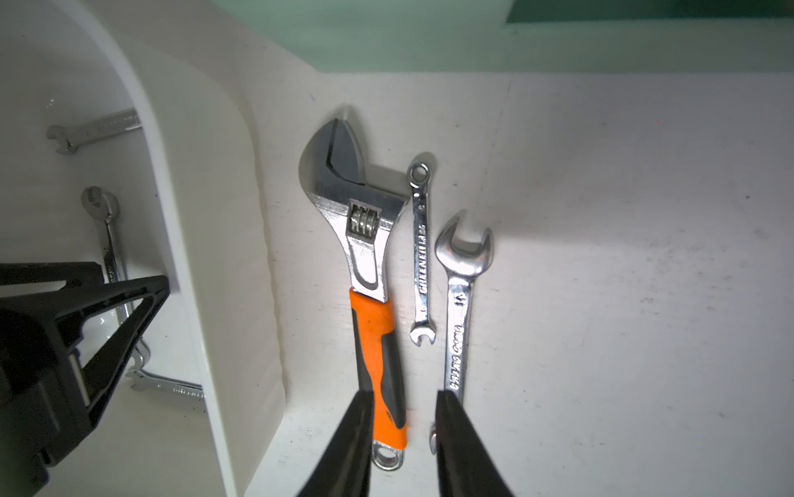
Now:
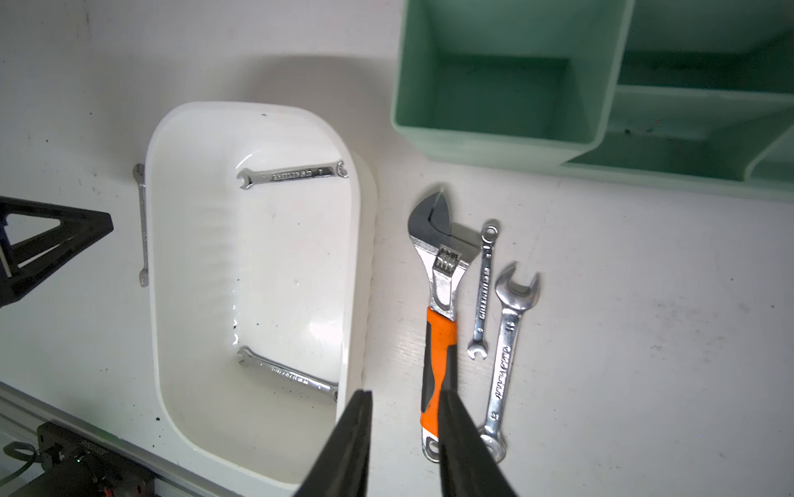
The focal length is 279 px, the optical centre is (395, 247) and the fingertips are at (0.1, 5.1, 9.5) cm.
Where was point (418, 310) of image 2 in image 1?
[341, 293]
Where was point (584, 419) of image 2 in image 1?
[560, 396]
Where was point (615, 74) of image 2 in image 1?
out of view
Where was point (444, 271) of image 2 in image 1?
[363, 237]
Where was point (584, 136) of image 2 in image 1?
out of view
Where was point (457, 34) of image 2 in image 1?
out of view
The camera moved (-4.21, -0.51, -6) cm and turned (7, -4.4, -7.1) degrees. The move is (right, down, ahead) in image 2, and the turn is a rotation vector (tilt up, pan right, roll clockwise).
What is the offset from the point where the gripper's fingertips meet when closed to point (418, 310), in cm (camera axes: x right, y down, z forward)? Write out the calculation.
Match in image 1: (341, 293)
Lens distortion: small
With the camera's turn undone = (341, 293) rotated by (-7, 4.4, 7.1) degrees = (354, 322)
Shift in x = 354 - 418 = -64 px
Pixels from centre = 354 - 395 = -41 px
Depth = (focal length · move right - pixels from centre · move ahead) / shift = (279 · (-4.21) - (-41) · (-6)) / (-64) = (-1174.59 - 246) / (-64) = -1420.59 / (-64) = 22.2 cm
Right of the camera ≈ 1.9 cm
Down from the camera ≈ 4.6 cm
From the fingertips = (right, down, depth) - fingertips = (1.9, 4.6, 22.2) - (0.1, 5.1, 9.5) = (1.8, -0.5, 12.7) cm
Would the fingertips close on that exact spot? no
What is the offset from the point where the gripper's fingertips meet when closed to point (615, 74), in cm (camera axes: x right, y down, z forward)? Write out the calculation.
Match in image 1: out of view, so can't triangulate
Estimated depth ≈ 10.2 cm
Right of the camera ≈ 8.1 cm
Down from the camera ≈ -5.9 cm
From the fingertips = (right, down, depth) - fingertips = (8.1, -5.9, 10.2) - (0.1, 5.1, 9.5) = (8.0, -11.0, 0.7) cm
Would the fingertips close on that exact spot? no
